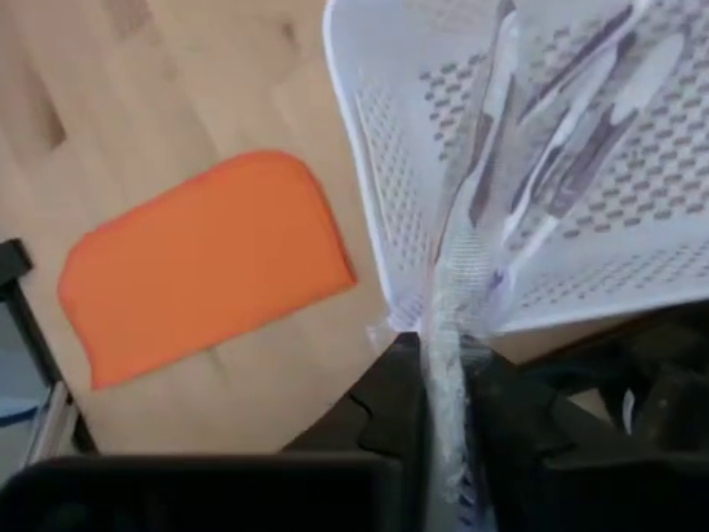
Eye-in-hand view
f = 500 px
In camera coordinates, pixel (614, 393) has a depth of 0.238m.
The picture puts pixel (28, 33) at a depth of 0.340m.
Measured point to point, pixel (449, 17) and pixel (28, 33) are 0.290m apart.
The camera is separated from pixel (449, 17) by 0.219m.
